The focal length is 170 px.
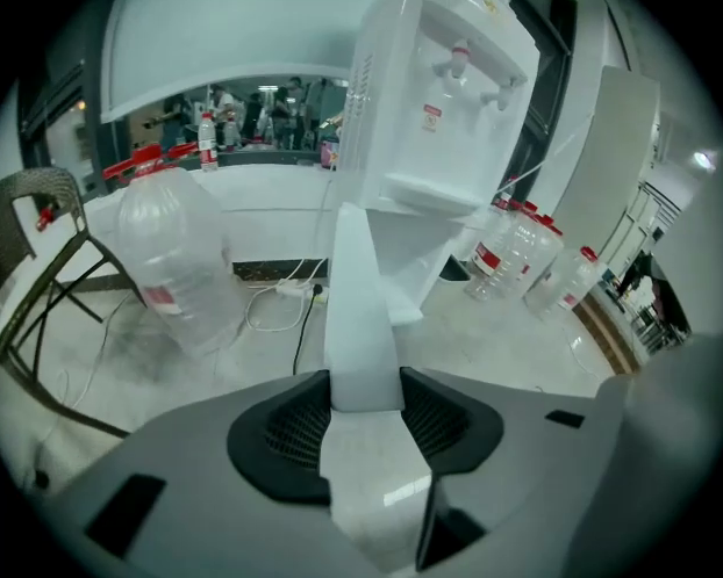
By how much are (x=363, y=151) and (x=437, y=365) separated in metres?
0.61

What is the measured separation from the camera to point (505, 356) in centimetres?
58.4

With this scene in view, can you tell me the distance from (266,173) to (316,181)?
5.94 inches

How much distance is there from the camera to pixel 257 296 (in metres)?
0.56

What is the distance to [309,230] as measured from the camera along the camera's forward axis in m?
0.56

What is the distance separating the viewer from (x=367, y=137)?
0.21 meters

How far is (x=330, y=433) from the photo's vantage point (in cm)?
36.0

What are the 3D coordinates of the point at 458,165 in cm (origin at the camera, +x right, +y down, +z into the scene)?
(19.3, -24.6, 27.9)

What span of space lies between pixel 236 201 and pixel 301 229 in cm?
22.9

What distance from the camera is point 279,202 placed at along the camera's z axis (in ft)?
1.58

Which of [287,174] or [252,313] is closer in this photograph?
[287,174]

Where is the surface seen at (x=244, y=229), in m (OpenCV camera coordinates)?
(-0.389, -0.199, 0.506)

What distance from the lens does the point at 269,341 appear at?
18.68 inches

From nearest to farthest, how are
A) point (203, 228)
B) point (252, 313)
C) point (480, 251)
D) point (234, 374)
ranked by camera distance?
1. point (203, 228)
2. point (234, 374)
3. point (252, 313)
4. point (480, 251)

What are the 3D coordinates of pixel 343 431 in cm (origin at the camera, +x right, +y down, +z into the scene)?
(-4.5, 35.7, 36.9)

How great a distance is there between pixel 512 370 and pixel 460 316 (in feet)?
1.04

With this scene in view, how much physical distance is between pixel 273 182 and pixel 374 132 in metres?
0.38

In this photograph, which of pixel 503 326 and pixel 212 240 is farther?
pixel 503 326

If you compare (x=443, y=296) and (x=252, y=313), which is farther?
(x=443, y=296)

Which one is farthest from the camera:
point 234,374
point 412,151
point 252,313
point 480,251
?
point 480,251

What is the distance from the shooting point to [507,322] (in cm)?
72.1

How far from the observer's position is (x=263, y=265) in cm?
59.2

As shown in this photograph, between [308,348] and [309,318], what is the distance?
10.3 centimetres
